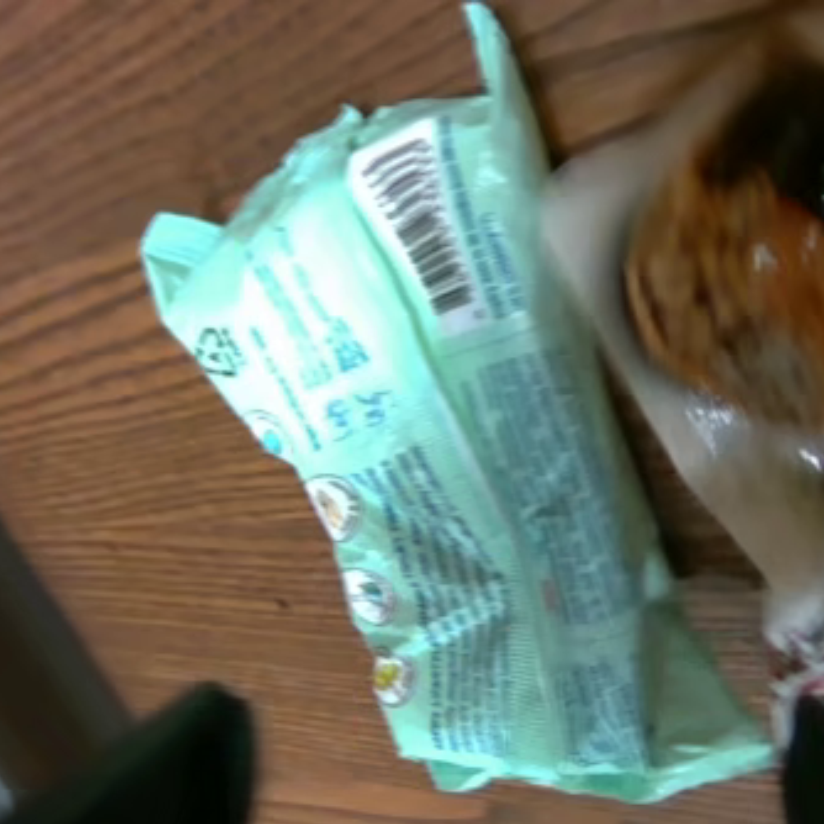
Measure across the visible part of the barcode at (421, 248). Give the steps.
True size ≈ 2.5 cm
Endpoints: (393, 146), (441, 318)
Size in the image = √((441 − 393)² + (318 − 146)²) = 179 px
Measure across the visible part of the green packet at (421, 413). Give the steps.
True size ≈ 11.7 cm
Endpoints: (317, 133), (560, 787)
Size in the image = √((560 − 317)² + (787 − 133)²) = 698 px
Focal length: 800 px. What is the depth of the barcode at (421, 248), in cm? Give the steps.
Depth = focal length × true size ÷ size in the image = 800 × 2.5 ÷ 179 = 11.2 cm
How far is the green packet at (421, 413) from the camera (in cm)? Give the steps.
Depth = focal length × true size ÷ size in the image = 800 × 11.7 ÷ 698 = 13.4 cm
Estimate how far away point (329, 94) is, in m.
0.135
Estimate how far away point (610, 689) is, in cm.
12.9
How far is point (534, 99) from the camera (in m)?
0.120
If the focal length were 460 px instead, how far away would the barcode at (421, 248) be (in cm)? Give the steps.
Depth = focal length × true size ÷ size in the image = 460 × 2.5 ÷ 179 = 6.4 cm
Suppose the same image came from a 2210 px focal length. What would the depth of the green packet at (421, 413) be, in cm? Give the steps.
Depth = focal length × true size ÷ size in the image = 2210 × 11.7 ÷ 698 = 37.0 cm
